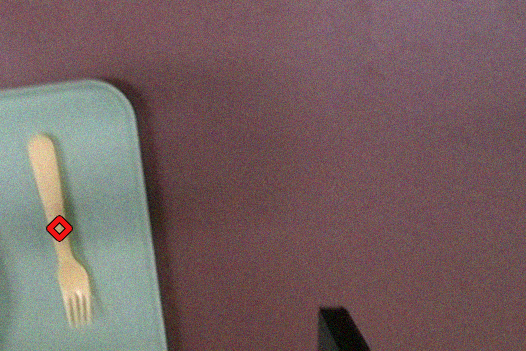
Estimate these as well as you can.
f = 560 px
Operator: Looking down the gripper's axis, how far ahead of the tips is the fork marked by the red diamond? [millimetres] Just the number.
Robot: 284
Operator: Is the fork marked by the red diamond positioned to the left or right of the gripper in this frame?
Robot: left
